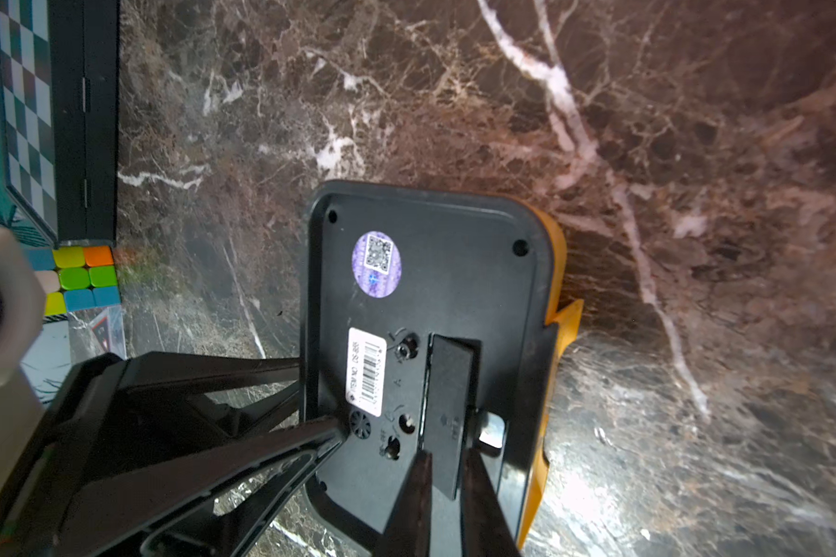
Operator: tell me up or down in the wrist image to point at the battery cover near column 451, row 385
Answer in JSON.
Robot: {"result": "up"}
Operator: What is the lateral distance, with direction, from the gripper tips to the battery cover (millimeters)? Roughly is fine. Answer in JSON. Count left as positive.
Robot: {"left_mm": -2}
